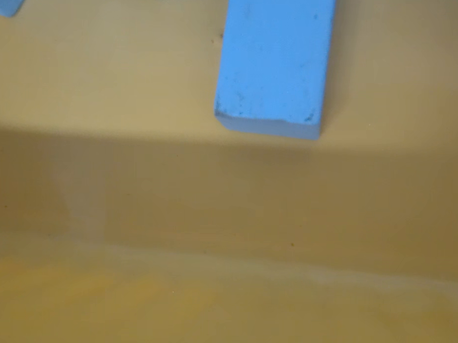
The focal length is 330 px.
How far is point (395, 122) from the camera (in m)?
0.10
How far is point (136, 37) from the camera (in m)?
0.11
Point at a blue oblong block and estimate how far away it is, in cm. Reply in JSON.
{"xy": [277, 33], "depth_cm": 8.6}
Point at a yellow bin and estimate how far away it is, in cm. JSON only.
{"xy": [412, 280], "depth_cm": 9.2}
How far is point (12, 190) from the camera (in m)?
0.11
